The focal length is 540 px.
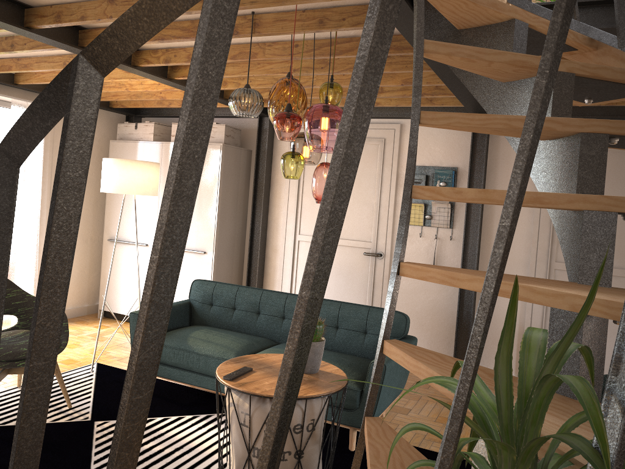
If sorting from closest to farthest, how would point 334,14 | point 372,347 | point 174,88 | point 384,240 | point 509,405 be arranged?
point 509,405 → point 334,14 → point 372,347 → point 174,88 → point 384,240

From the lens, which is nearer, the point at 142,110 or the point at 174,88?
the point at 174,88

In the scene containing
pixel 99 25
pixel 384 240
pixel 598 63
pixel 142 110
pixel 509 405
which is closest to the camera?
pixel 509 405

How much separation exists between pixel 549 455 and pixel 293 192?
16.2 feet

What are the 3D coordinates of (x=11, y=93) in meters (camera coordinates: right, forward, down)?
(-2.82, 5.08, -1.11)

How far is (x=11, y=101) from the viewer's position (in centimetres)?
539

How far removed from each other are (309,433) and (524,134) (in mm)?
2228

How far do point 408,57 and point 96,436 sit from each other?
119 inches

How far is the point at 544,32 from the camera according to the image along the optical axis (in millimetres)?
2072

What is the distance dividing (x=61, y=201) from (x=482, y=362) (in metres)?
4.74

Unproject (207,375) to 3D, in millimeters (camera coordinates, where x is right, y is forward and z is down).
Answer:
(-714, 3687, 1116)

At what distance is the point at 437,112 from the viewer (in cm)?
163

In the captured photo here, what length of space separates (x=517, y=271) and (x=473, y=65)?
3.40 meters

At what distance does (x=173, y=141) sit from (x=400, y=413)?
11.6 ft

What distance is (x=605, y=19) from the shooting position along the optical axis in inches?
96.7

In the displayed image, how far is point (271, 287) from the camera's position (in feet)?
19.0

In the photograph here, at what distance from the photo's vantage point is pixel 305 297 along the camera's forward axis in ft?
2.03

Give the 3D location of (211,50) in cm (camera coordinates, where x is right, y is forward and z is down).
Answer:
(-12, 65, -19)

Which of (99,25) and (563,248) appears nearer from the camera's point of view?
(563,248)

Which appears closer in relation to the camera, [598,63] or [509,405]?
[509,405]

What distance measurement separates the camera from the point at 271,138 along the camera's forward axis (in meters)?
5.76

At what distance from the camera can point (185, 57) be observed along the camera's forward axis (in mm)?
3737

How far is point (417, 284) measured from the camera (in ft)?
16.9
